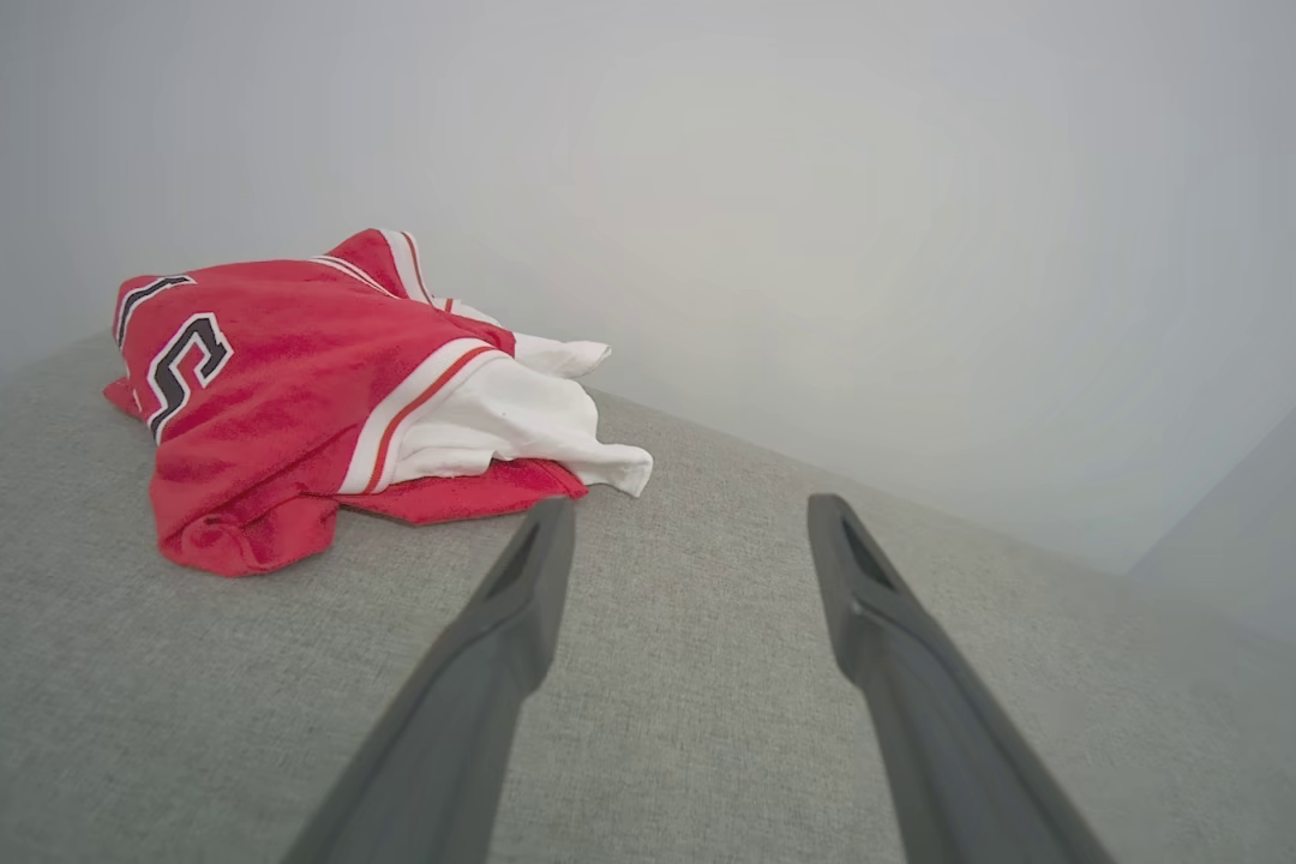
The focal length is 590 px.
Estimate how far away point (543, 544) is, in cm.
9.2
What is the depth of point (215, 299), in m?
0.238
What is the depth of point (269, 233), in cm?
54.0
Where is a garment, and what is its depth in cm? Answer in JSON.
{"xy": [318, 397], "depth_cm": 23.0}
